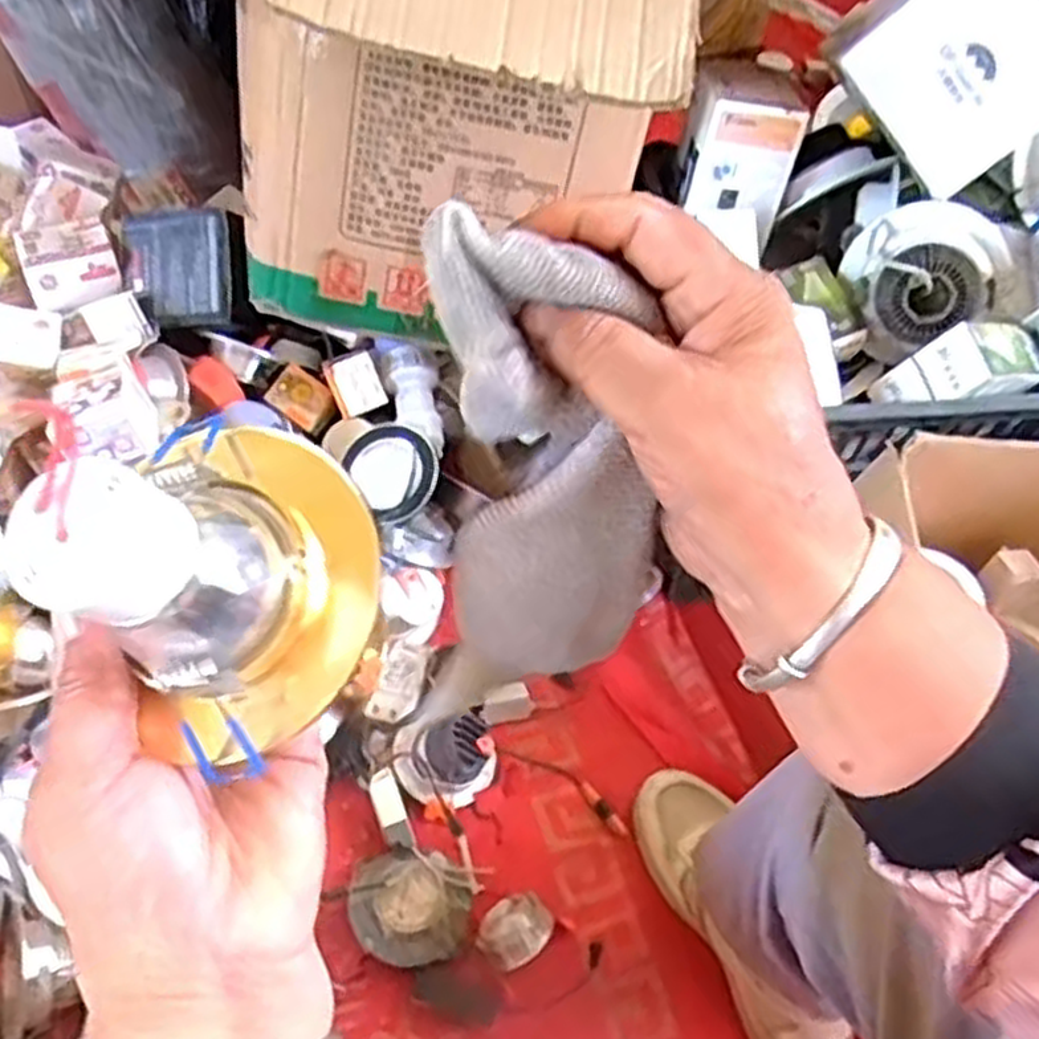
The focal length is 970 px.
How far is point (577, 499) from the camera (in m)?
0.28
